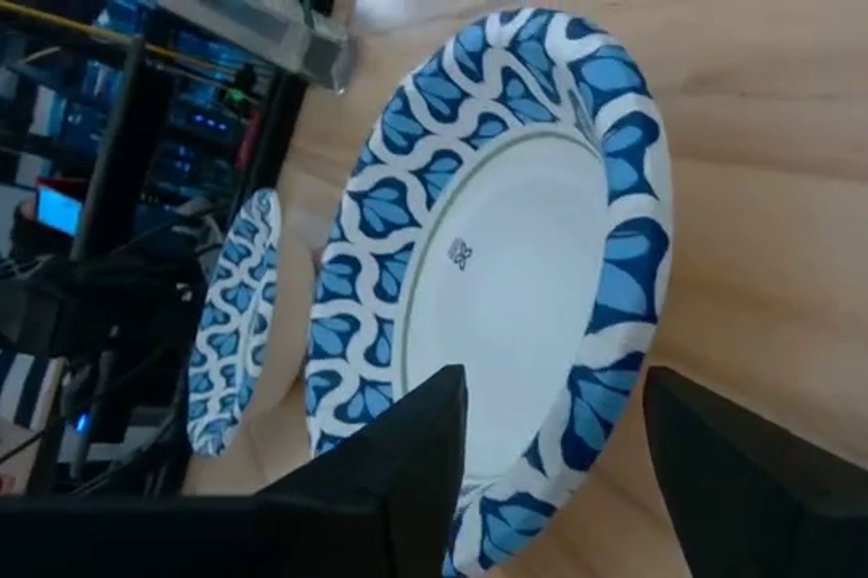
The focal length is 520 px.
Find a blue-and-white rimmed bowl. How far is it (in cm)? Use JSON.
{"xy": [227, 355], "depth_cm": 39.9}
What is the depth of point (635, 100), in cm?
11.7
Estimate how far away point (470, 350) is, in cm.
20.7
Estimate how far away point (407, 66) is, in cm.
32.6
